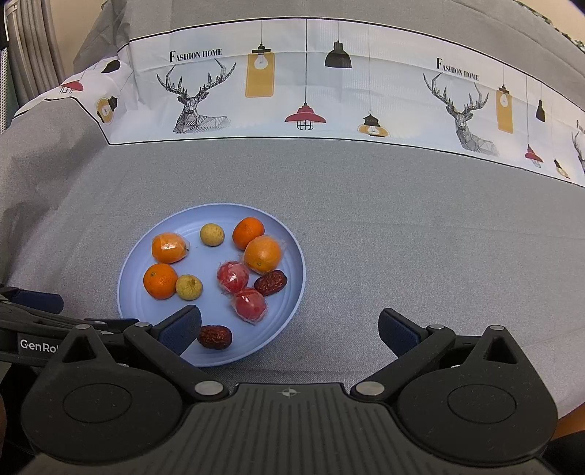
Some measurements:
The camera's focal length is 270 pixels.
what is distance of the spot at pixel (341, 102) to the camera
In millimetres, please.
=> 510 millimetres
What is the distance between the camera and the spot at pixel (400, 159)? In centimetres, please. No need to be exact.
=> 44 centimetres
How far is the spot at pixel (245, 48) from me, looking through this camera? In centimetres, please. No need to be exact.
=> 48 centimetres
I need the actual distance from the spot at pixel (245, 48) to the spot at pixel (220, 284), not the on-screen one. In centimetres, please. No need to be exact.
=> 52 centimetres
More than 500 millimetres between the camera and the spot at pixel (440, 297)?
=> no
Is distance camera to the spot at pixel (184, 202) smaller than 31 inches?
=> yes
